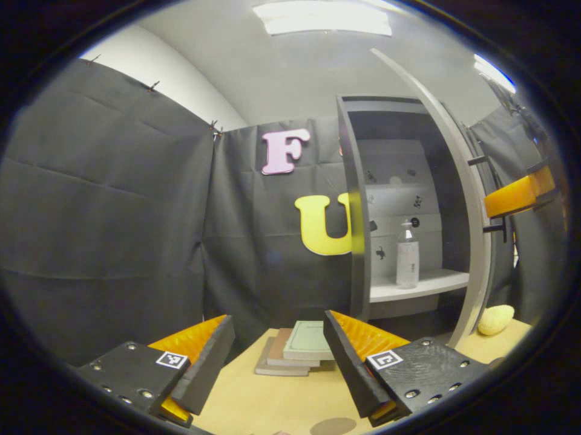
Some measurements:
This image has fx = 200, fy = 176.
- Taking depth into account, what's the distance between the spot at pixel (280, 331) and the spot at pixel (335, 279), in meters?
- It's about 0.383 meters.
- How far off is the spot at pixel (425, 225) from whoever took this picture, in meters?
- Close to 0.653 meters.
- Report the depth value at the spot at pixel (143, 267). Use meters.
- 0.624 meters from the camera.
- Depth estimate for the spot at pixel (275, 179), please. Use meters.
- Somewhere near 1.078 meters.
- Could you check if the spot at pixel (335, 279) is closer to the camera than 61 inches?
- yep
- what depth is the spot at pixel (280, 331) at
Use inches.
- Somewhere near 29.2 inches.
